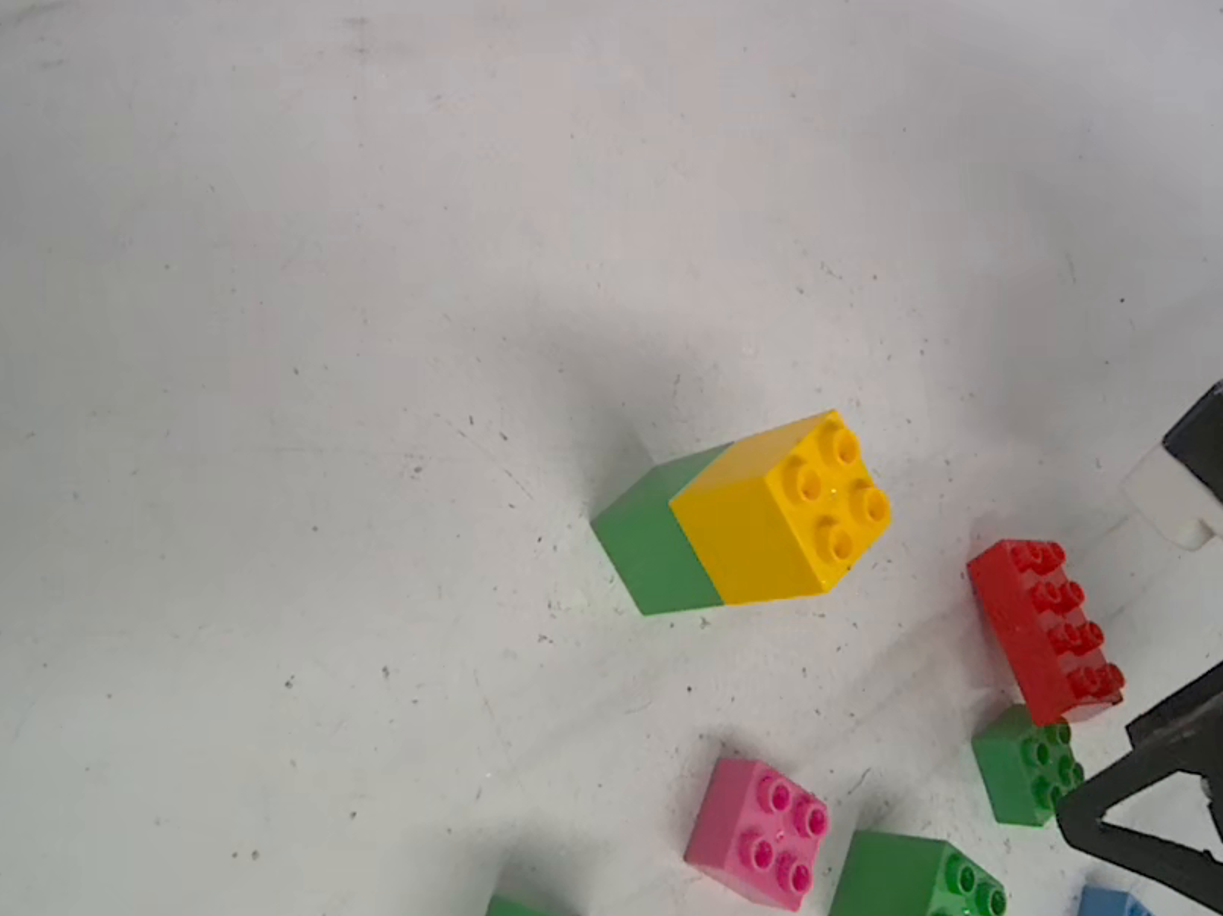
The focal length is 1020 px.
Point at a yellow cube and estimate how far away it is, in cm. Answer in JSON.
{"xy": [777, 511], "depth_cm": 24.1}
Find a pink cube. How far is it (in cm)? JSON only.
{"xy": [757, 834], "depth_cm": 29.1}
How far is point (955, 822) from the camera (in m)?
0.37
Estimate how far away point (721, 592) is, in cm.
27.0
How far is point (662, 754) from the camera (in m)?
0.30
